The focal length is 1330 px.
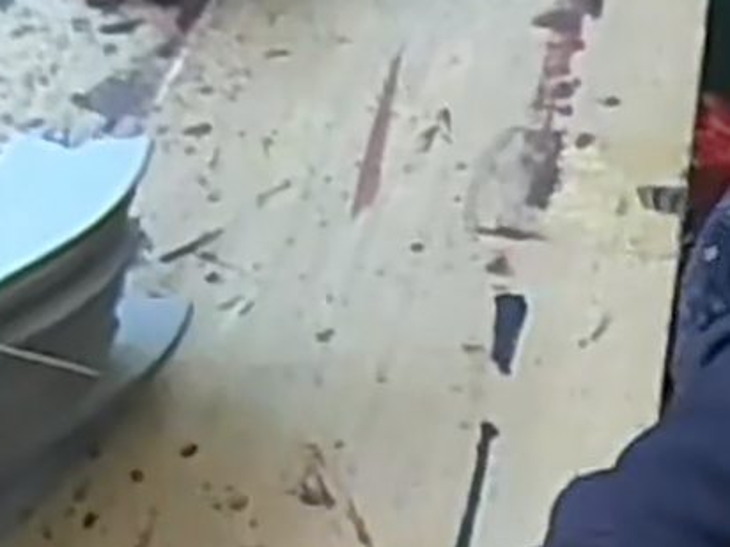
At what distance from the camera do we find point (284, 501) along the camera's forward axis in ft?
1.400

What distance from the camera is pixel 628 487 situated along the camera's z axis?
26.2 centimetres

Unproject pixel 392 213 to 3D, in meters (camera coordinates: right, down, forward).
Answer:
(0.011, -0.024, 0.520)

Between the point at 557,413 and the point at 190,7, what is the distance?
28.7 centimetres

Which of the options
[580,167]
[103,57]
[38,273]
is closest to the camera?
[38,273]

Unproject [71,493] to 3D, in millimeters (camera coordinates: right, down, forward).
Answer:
(-96, 72, 433)

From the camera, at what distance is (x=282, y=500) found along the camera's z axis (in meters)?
0.428

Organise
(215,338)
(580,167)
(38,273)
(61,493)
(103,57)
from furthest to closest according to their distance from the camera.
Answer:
1. (103,57)
2. (580,167)
3. (215,338)
4. (61,493)
5. (38,273)

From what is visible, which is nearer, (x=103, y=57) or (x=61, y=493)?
(x=61, y=493)

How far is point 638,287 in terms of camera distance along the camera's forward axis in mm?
488

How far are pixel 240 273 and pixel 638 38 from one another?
8.46 inches

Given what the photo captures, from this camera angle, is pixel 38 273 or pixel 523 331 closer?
pixel 38 273

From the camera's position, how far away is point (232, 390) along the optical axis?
45.9 cm

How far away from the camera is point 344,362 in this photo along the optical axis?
1.533ft

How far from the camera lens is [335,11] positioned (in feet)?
2.055

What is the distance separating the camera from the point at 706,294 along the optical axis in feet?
1.030

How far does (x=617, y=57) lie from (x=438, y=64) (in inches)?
3.08

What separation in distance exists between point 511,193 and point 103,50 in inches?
8.29

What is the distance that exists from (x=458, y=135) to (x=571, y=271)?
0.090 m

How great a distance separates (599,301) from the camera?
0.483m

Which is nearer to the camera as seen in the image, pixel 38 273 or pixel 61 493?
pixel 38 273

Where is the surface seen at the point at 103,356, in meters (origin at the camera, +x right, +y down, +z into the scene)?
(-0.086, 0.027, 0.434)

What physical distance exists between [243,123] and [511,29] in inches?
5.23
